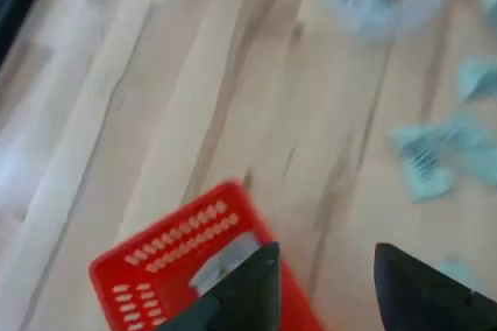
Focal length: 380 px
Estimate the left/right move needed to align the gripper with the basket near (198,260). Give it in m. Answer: 0.083 m to the left
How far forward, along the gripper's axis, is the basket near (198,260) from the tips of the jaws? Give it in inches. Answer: 6.1 in
